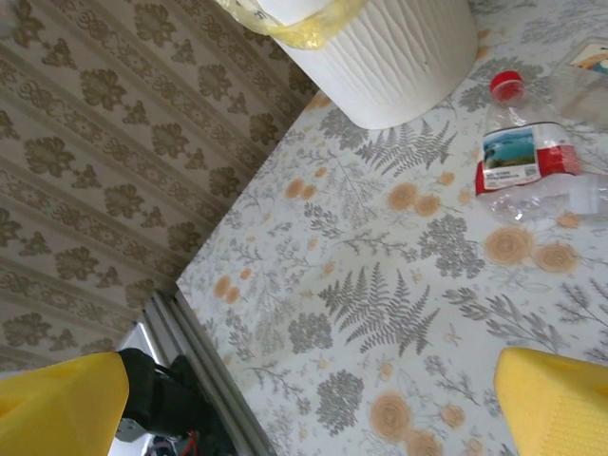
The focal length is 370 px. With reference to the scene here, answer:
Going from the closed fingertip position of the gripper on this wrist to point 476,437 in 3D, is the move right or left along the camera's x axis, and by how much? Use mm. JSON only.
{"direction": "right", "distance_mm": 132}

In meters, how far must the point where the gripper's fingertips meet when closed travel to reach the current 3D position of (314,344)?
0.356

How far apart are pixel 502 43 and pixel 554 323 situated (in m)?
0.384

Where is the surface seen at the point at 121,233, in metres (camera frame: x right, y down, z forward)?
(-0.349, 0.010, 0.693)

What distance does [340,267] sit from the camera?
472 mm

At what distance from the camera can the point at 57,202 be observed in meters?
0.621

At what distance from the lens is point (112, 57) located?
0.605 meters

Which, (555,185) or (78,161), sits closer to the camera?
(555,185)

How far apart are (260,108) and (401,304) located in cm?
54.3

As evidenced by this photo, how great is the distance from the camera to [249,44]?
2.373 feet

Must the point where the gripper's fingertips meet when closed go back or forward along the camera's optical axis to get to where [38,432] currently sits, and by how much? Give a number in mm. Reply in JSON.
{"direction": "back", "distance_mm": 29}

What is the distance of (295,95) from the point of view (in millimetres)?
811

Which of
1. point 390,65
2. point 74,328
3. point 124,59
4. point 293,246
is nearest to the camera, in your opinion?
point 390,65

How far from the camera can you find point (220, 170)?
766 mm

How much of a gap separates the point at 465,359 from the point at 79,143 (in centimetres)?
64.9

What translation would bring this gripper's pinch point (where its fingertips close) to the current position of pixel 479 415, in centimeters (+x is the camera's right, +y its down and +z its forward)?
(13.7, 11.5, 20.2)

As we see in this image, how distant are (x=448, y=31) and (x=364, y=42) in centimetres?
11.6

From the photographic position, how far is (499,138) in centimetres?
35.9

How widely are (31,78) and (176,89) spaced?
216 millimetres

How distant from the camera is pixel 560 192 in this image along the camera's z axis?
0.314 m

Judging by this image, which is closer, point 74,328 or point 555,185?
point 555,185

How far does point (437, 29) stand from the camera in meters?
0.443

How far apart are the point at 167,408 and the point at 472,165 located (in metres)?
0.464

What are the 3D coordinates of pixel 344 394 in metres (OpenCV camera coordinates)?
(0.039, 0.171, 0.378)

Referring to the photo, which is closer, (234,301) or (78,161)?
(234,301)

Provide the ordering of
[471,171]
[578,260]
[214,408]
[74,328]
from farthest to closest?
[74,328], [214,408], [471,171], [578,260]

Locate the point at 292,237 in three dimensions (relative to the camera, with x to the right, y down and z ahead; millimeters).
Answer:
(-22, 14, 566)
